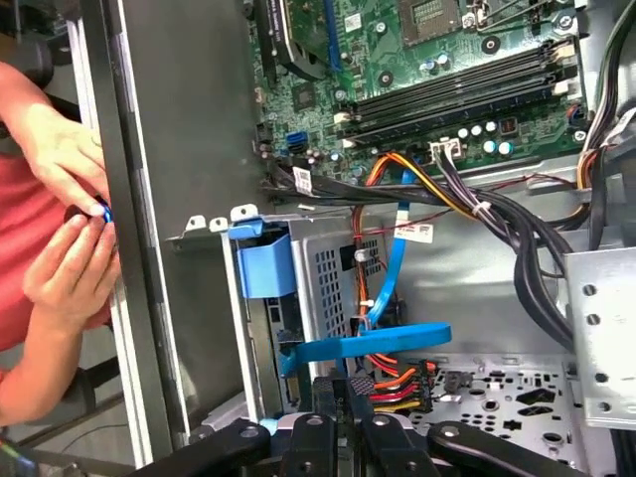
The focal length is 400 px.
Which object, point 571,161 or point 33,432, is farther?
point 33,432

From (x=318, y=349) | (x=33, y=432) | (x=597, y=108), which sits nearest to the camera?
(x=318, y=349)

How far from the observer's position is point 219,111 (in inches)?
12.19

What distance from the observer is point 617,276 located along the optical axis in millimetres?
128

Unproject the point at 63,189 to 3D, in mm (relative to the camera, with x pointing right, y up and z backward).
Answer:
(-284, 60, -440)

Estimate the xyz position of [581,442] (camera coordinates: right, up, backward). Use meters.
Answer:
(0.126, -0.095, -0.185)

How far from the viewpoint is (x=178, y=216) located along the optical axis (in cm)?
24.9

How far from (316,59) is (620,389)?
0.271 meters

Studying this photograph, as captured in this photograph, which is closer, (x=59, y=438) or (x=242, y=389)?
(x=242, y=389)

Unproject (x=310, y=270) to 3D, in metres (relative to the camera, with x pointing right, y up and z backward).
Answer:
(-0.003, -0.015, -0.213)

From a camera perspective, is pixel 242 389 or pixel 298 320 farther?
pixel 242 389

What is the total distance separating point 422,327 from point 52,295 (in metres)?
0.426

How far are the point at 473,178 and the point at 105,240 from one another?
394mm

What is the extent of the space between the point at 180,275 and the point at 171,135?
91 mm

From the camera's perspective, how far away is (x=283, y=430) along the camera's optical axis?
11.2 cm

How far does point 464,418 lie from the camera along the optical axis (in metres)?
0.233

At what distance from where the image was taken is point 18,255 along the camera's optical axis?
0.620m

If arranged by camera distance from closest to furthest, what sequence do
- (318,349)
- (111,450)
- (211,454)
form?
(211,454)
(318,349)
(111,450)

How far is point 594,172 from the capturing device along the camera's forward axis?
0.641 ft

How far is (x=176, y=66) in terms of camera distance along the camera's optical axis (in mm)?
268

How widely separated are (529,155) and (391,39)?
0.443ft

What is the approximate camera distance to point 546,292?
17.8cm

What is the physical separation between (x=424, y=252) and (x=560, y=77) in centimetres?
15.0
